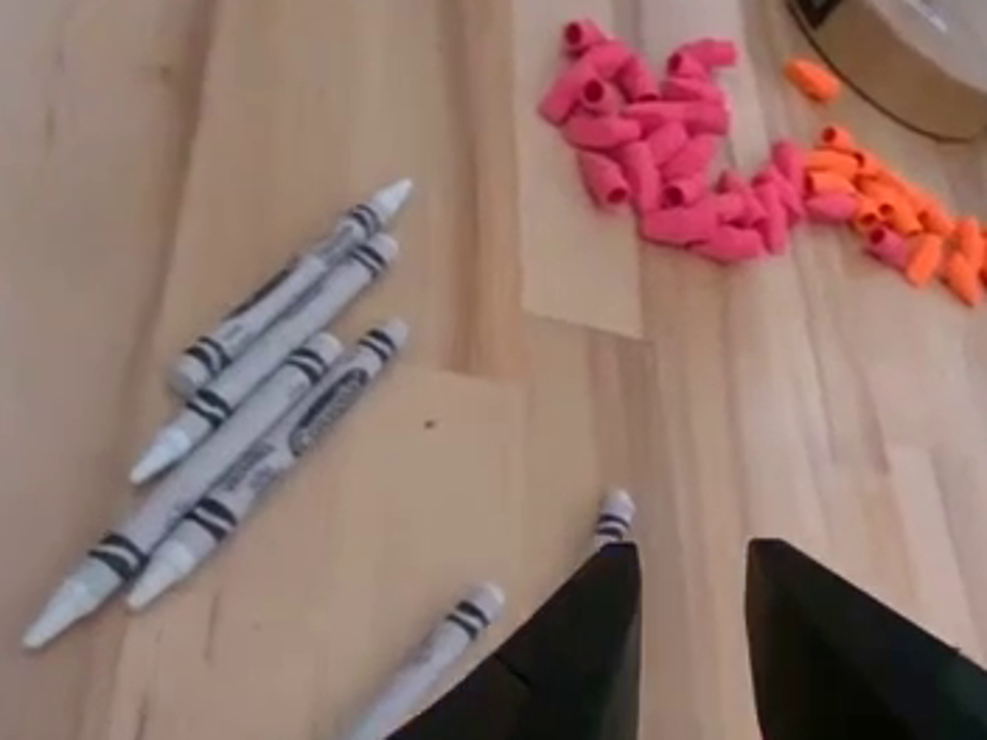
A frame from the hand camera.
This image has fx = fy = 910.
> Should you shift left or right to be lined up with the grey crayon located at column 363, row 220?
left
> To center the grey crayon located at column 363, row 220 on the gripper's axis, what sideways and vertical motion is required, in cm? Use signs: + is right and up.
(-7.9, 2.0)
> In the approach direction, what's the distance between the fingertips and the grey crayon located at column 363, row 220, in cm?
15.0
